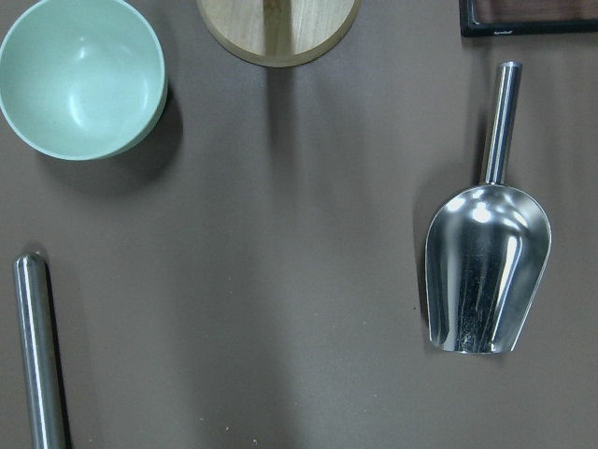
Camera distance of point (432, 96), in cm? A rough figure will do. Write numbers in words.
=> thirty-eight centimetres
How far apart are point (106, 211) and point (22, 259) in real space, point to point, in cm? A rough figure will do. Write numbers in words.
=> eight centimetres
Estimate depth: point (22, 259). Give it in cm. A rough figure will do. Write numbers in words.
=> thirty-seven centimetres
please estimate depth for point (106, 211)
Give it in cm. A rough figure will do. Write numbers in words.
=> thirty-nine centimetres
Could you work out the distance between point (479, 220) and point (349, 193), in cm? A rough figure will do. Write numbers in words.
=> eleven centimetres
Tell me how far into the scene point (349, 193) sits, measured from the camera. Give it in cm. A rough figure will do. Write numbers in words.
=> thirty-eight centimetres
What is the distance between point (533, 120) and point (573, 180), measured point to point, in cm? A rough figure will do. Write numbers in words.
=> six centimetres
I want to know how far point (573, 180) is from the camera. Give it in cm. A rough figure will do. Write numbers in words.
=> thirty-eight centimetres
